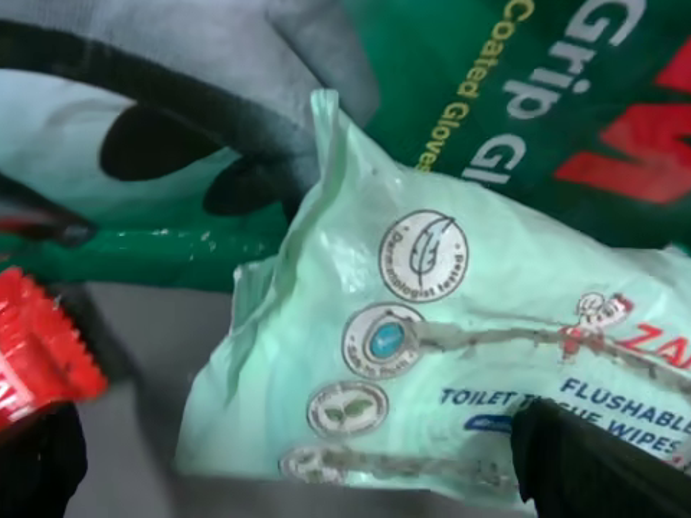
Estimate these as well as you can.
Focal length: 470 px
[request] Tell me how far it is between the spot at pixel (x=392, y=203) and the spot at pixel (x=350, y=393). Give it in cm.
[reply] Just about 3.3 cm.
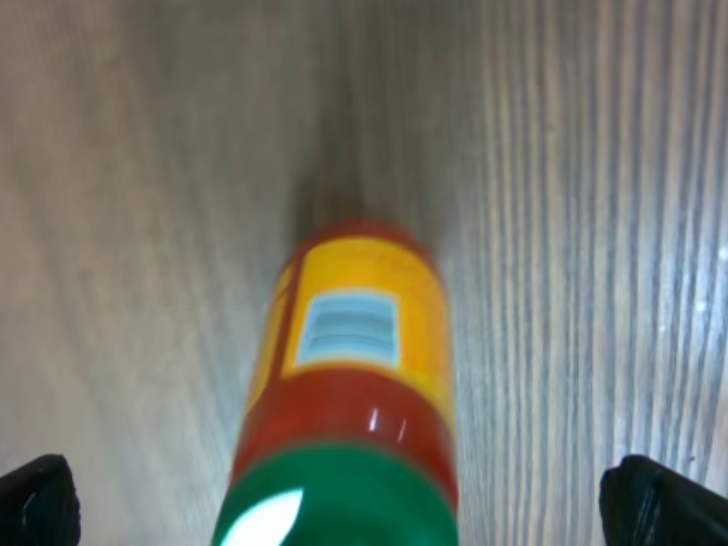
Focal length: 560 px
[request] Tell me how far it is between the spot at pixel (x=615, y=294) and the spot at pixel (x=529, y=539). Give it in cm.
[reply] Just about 13.1 cm.
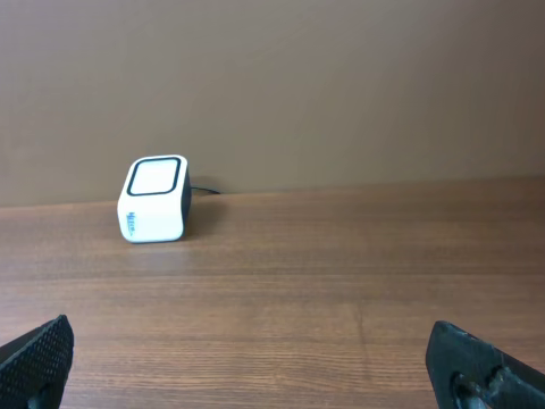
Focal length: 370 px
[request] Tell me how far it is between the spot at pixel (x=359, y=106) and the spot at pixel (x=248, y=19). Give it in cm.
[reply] Just about 21.0 cm.
